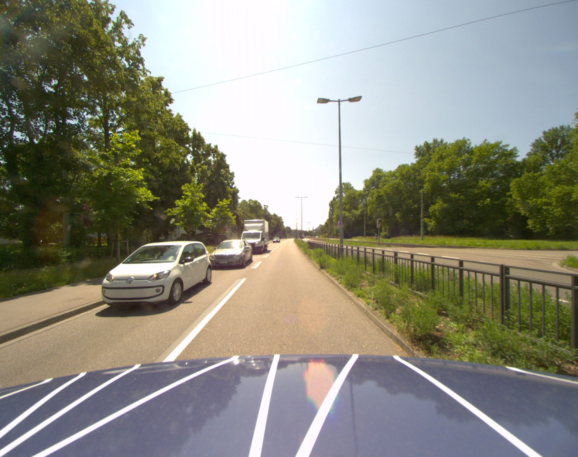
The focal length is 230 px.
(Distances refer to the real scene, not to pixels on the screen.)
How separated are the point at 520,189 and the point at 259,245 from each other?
43455mm

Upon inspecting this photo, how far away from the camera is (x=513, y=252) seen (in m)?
19.7

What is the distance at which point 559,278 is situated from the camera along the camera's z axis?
9205 mm

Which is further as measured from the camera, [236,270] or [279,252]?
[279,252]

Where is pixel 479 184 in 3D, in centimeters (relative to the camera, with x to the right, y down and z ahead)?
(3949, -894, 5103)

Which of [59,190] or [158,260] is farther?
[59,190]

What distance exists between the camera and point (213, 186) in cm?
3580

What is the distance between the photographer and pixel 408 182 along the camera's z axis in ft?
248

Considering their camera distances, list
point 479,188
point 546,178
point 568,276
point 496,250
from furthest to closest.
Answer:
point 479,188
point 546,178
point 496,250
point 568,276

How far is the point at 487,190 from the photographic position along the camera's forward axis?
49314 mm

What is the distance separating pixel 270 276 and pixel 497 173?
6846cm

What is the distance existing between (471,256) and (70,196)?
24.4 m

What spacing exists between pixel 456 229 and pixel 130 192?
61393 millimetres

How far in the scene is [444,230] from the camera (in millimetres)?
66839

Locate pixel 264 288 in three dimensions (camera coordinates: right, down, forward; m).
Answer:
(-0.81, 1.93, 7.38)

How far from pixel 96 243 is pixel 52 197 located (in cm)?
584

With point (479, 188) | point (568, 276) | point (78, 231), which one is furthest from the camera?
point (479, 188)

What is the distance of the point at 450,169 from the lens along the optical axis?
55.6 metres

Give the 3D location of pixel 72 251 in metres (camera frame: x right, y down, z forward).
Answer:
(-13.00, 1.36, 13.15)

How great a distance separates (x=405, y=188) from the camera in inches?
2955

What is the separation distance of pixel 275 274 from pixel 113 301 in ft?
20.1

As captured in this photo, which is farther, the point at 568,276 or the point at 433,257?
the point at 433,257

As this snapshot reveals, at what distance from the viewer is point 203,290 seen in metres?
7.21
